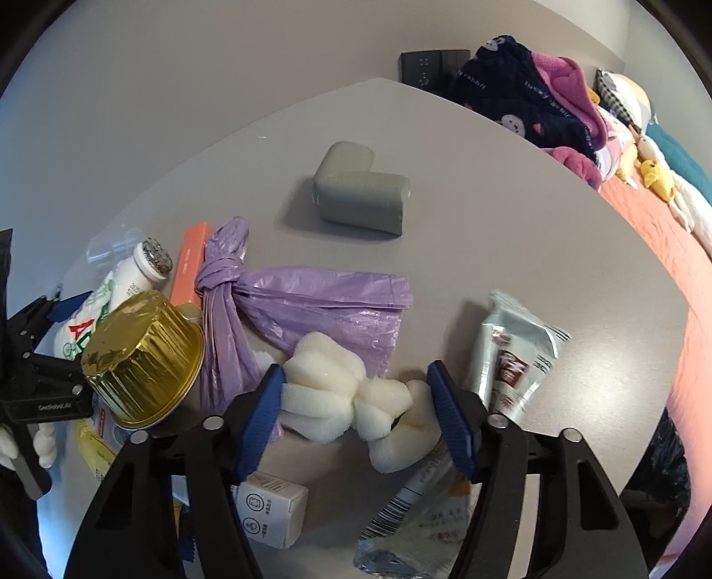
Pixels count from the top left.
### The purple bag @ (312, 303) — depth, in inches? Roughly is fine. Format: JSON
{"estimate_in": 6}

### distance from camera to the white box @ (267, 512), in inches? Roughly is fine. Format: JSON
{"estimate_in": 3}

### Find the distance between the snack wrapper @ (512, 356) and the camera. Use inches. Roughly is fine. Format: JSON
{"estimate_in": 4}

